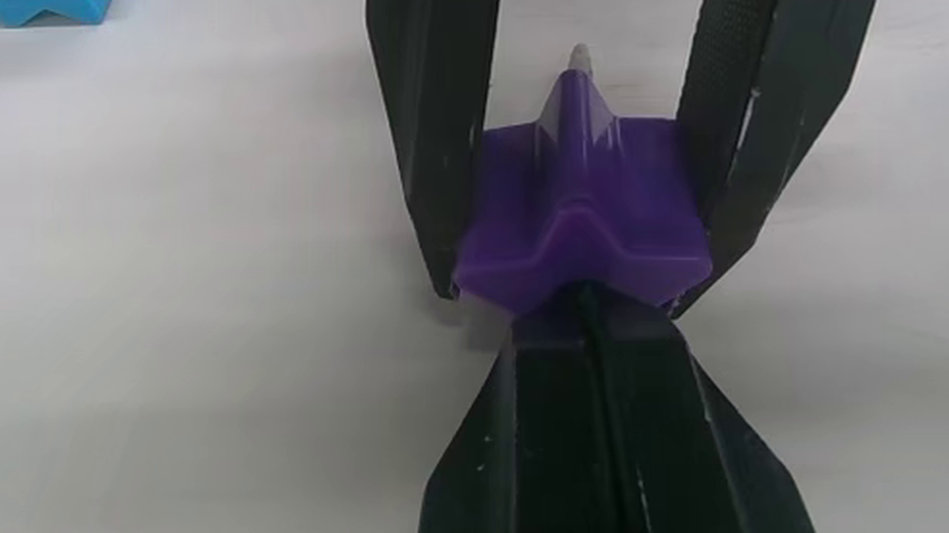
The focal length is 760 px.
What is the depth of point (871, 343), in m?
0.114
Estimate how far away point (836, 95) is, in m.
0.089
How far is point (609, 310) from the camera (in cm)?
8.3
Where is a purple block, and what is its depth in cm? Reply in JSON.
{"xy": [582, 189], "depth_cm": 8.8}
